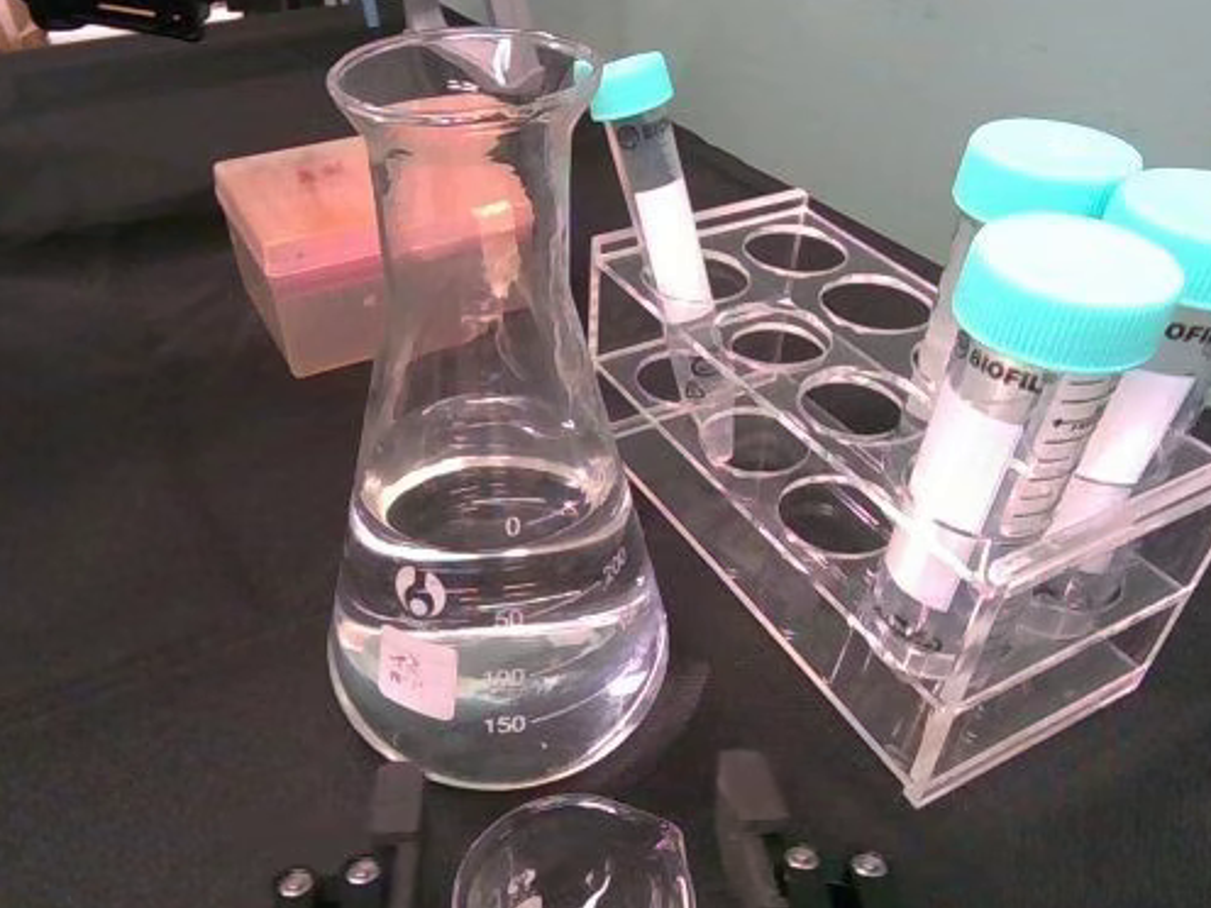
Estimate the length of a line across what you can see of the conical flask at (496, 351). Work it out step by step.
Physical span ≈ 15.7 cm
Endpoints: (495, 30), (498, 786)
Span in the image = sqrt((498 - 495)^2 + (786 - 30)^2) = 756 px
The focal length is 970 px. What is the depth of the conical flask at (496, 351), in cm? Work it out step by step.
Distance from the camera = focal length * physical span / span in the image = 970 * 15.7 / 756 = 20.1 cm
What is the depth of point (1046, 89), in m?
0.62
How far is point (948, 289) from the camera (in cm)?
22.0
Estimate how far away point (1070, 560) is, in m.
0.18
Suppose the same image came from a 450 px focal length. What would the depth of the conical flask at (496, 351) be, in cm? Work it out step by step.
Distance from the camera = focal length * physical span / span in the image = 450 * 15.7 / 756 = 9.3 cm
